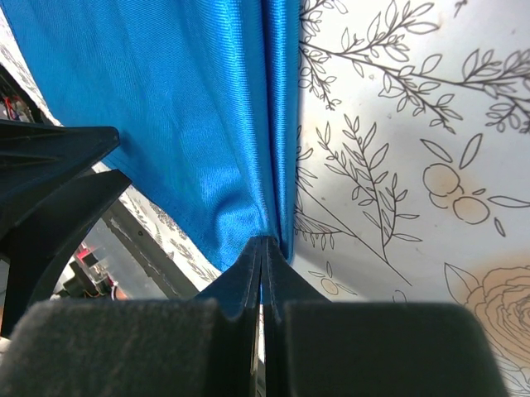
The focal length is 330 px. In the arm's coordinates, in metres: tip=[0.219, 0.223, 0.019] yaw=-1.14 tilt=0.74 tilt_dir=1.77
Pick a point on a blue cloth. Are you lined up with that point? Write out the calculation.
Blue cloth: pixel (192, 78)
Spot straight below the gripper: (270, 236)
Error right in the picture ≈ -0.036 m
Error up in the picture ≈ 0.067 m
Picture right, in the arm's axes = (cos(yaw), sin(yaw)) = (cos(-1.14), sin(-1.14)) = (0.418, -0.909)
Picture up, in the arm's axes = (-sin(yaw), cos(yaw)) = (0.909, 0.418)
Move = error right × picture right + error up × picture up = -0.036 × (0.418, -0.909) + 0.067 × (0.909, 0.418) = (0.046, 0.061) m
Goal = tip + move = (0.219, 0.223) + (0.046, 0.061) = (0.265, 0.284) m
Distance to move = √(0.046² + 0.061²) = 0.076 m
Lined up (within 0.02 m)? 0.076 ≥ 0.02, so no
